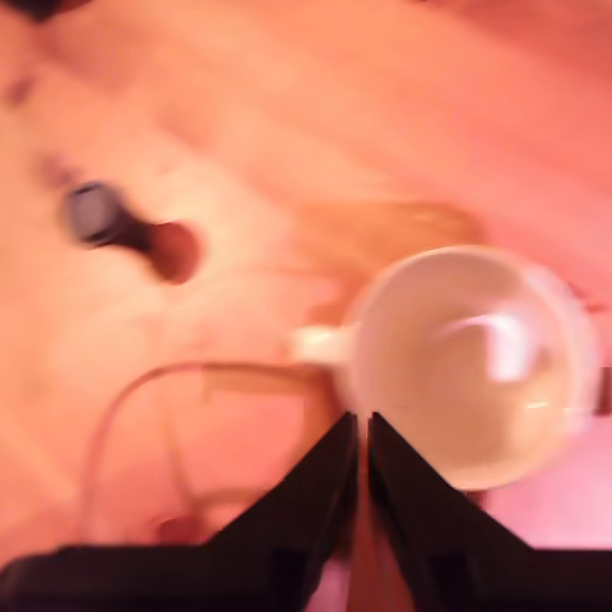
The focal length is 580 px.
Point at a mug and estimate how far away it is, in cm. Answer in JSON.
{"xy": [467, 343], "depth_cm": 27.7}
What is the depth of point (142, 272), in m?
0.330
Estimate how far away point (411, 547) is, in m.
0.080
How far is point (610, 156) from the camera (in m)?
0.278
